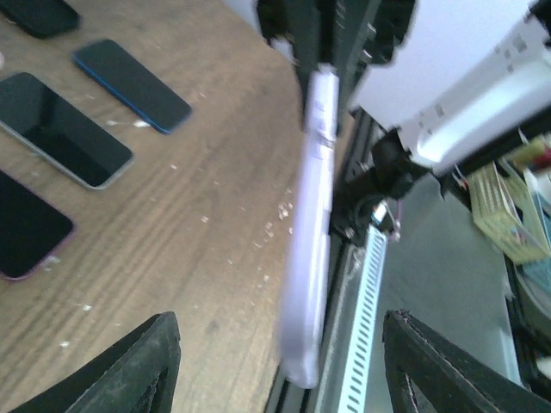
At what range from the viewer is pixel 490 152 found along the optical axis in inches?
30.88

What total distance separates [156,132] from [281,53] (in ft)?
1.34

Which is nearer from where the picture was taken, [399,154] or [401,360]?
[401,360]

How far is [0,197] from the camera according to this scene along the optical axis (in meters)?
0.29

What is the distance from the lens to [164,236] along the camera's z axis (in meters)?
0.37

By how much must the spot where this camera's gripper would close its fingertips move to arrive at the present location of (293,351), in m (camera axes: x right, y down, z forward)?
(0.004, 0.011, 0.014)

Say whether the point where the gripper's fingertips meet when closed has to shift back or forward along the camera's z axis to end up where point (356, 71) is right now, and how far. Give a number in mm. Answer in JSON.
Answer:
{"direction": "forward", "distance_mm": 125}

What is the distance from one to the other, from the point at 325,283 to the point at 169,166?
0.26m

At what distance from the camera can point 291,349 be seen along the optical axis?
10.9cm

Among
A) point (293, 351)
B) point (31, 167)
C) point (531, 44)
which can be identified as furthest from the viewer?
point (531, 44)

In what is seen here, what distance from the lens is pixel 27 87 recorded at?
13.97 inches

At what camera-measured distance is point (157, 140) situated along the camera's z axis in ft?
1.41

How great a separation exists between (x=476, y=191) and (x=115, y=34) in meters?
0.91

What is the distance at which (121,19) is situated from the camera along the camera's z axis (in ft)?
1.64

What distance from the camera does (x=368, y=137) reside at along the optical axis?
765mm

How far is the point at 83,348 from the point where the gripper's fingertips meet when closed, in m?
0.26

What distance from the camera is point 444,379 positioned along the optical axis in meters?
0.07

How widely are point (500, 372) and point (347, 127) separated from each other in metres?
0.56

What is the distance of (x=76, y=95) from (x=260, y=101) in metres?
0.29

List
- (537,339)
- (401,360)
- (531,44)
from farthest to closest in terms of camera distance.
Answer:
(537,339), (531,44), (401,360)

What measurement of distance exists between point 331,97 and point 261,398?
12.27 inches

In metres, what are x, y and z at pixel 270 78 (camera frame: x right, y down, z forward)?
(-0.016, -0.254, 0.653)

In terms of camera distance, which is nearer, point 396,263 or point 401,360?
point 401,360

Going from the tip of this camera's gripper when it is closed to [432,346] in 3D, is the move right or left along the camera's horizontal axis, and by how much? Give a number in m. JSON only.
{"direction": "right", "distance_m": 0.032}

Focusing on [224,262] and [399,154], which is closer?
[224,262]

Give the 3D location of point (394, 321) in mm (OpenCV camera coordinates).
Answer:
(31, 30, 90)

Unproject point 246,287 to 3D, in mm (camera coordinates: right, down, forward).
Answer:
(-38, 93, 400)
